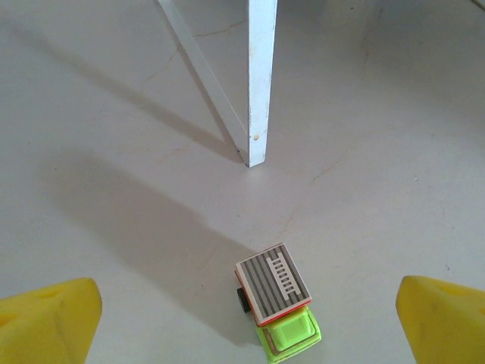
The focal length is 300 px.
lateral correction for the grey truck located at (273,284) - Right
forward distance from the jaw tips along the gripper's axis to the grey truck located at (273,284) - 1.3 in
